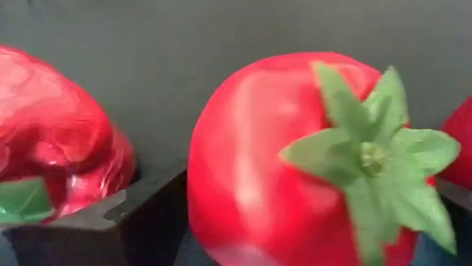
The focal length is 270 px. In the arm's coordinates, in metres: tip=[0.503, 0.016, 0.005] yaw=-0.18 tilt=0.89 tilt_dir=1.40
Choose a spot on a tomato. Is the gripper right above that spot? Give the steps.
Tomato: pixel (270, 220)
Going straight down, the gripper lands at: (287, 167)
Error right in the image ≈ -0.007 m
Error up in the image ≈ -0.029 m
Image right, in the arm's axes = (cos(yaw), sin(yaw)) = (cos(-0.18), sin(-0.18)) = (0.984, -0.179)
Image up, in the arm's axes = (-sin(yaw), cos(yaw)) = (0.179, 0.984)
Move = error right · image right + error up · image up = -0.007 · (0.984, -0.179) + (-0.029) · (0.179, 0.984) = (-0.012, -0.027) m
Goal = tip + move = (0.503, 0.016) + (-0.012, -0.027) = (0.491, -0.011) m
Distance to move = √((-0.012)² + (-0.027)²) = 0.030 m
Lined up (within 0.02 m)? 0.030 ≥ 0.02, so no
